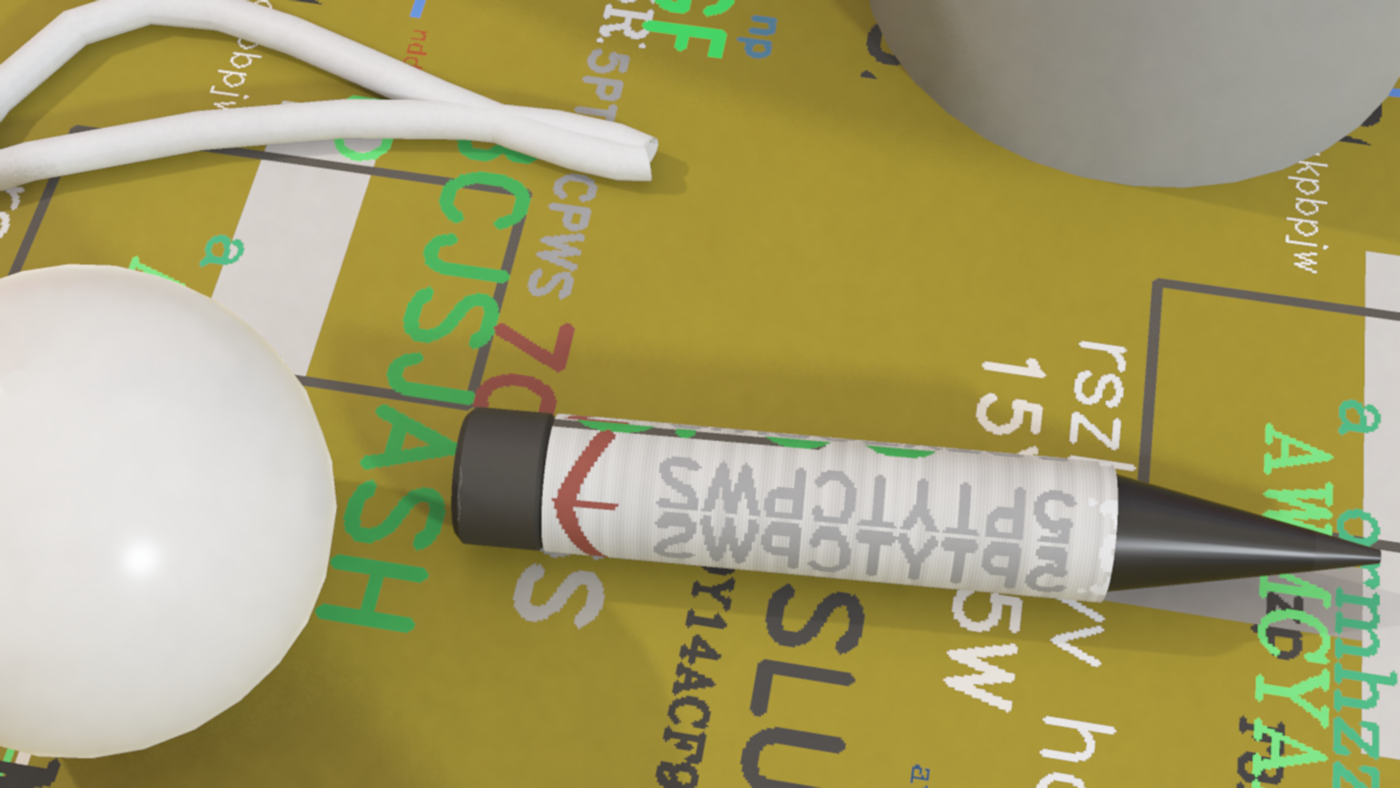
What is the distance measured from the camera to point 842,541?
0.814 feet

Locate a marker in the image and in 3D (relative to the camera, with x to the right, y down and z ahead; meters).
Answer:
(855,509), at (0.019, 0.014, 0.247)

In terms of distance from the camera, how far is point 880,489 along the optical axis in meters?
0.25

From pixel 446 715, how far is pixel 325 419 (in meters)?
0.05

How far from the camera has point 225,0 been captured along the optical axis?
305mm

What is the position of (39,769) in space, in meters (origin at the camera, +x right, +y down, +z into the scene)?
(-0.081, 0.046, 0.248)

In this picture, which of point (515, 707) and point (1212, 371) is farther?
point (1212, 371)

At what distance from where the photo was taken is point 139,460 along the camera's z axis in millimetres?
210

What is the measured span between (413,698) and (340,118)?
0.09 m

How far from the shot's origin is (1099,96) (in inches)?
10.96

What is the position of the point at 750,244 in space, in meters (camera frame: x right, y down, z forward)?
(0.007, -0.021, 0.288)

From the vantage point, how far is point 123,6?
30.4cm

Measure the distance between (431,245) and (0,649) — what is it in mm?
98

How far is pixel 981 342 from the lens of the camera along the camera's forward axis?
0.28 m

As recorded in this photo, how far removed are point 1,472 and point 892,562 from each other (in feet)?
0.34

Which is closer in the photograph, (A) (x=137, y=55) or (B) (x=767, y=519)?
(B) (x=767, y=519)

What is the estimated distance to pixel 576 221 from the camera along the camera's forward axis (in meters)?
0.29

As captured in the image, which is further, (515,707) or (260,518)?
(515,707)
